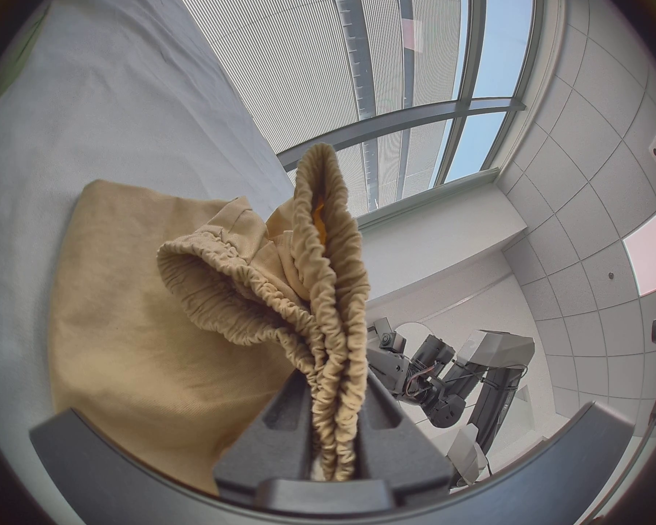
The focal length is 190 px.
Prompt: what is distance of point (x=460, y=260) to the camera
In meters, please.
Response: 1.833m

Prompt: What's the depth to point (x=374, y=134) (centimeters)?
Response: 117.2cm

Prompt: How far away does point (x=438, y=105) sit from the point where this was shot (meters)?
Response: 1.111m

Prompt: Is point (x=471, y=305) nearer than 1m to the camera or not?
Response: no

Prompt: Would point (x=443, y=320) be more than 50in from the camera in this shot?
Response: yes

